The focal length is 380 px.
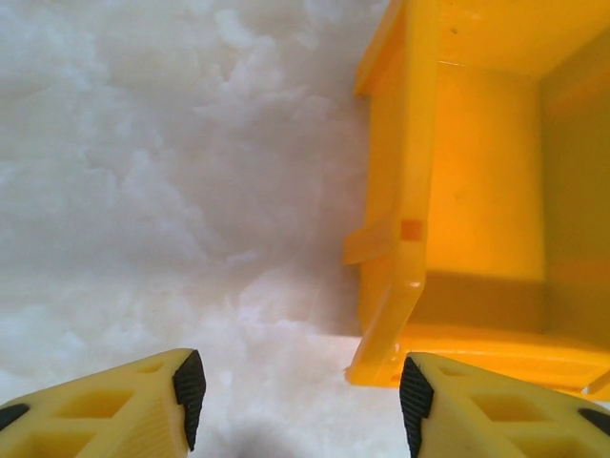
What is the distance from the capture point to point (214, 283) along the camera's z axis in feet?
0.582

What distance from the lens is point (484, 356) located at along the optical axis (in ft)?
0.469

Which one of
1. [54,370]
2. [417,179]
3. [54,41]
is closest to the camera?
[417,179]

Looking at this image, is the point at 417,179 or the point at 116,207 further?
the point at 116,207

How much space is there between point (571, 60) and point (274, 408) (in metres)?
0.229

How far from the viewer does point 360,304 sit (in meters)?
0.179

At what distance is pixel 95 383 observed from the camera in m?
0.072

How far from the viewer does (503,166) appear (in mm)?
202

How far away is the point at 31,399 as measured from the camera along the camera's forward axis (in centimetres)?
6.6

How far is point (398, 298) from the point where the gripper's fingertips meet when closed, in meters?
0.038

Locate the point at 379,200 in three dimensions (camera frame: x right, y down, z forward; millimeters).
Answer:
(36, -14, 168)

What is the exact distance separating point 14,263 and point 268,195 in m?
0.120

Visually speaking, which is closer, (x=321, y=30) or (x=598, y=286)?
(x=598, y=286)

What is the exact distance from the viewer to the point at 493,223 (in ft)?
0.644

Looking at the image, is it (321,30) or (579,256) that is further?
(321,30)

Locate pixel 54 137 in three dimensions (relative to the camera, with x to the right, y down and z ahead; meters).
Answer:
(-0.118, -0.045, 0.179)

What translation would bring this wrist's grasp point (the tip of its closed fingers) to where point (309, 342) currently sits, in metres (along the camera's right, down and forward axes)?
(0.004, 0.018, 0.085)

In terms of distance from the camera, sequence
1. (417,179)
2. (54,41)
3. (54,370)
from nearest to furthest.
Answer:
(417,179) < (54,370) < (54,41)

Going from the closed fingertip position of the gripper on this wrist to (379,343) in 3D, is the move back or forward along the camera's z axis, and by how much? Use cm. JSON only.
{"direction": "forward", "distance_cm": 3.6}

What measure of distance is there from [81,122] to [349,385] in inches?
7.15

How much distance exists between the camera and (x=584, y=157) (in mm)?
178

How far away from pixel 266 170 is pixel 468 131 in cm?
11.2

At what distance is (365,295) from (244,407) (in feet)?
0.248

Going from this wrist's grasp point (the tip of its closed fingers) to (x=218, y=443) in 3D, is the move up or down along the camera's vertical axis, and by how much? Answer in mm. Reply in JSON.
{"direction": "down", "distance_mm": 60}

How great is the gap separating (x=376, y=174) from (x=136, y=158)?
4.60 inches

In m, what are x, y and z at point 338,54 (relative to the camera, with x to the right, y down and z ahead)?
(0.022, -0.097, 0.204)

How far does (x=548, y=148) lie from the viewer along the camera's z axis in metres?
0.202
